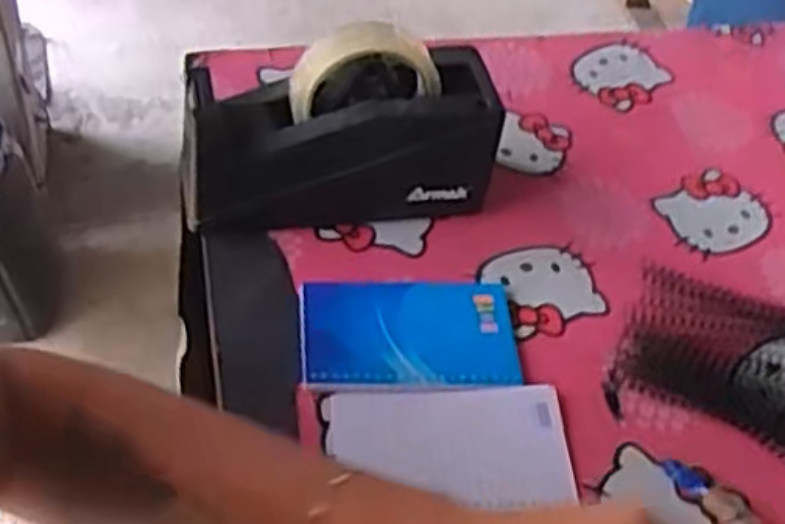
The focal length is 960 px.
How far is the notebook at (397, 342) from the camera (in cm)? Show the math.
Edge pixels: (301, 335), (516, 335)
Actual size ≈ 13.1 cm
Size in pixels = 516 - 301 = 215 px
Distance from the camera = focal length · actual size / size in pixels = 960 · 13.1 / 215 = 58.5 cm
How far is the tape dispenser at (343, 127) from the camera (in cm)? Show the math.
Edge pixels: (182, 147), (504, 125)
Actual size ≈ 20.5 cm
Size in pixels = √((504 - 182)² + (147 - 125)²) = 323 px
Distance from the camera = focal length · actual size / size in pixels = 960 · 20.5 / 323 = 60.9 cm
